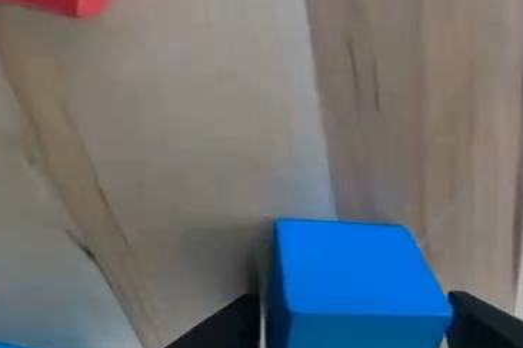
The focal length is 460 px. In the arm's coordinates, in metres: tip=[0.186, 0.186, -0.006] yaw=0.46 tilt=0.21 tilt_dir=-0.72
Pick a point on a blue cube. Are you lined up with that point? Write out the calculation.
Blue cube: at (357, 303)
Going straight down, the gripper lands at: (360, 311)
Gap right in the picture ≈ -0.005 m
Gap up in the picture ≈ 0.020 m
Picture right, in the arm's axes = (cos(yaw), sin(yaw)) = (cos(0.46), sin(0.46)) = (0.896, 0.444)
Picture up, in the arm's axes = (-sin(yaw), cos(yaw)) = (-0.444, 0.896)
Move = gap right * picture right + gap up * picture up = -0.005 * (0.896, 0.444) + 0.020 * (-0.444, 0.896) = (-0.013, 0.016) m
Goal = tip + move = (0.186, 0.186) + (-0.013, 0.016) = (0.173, 0.202) m
Distance to move = sqrt((-0.013)^2 + 0.016^2) = 0.021 m
Lined up (within 0.02 m)? 0.021 >= 0.02, so no
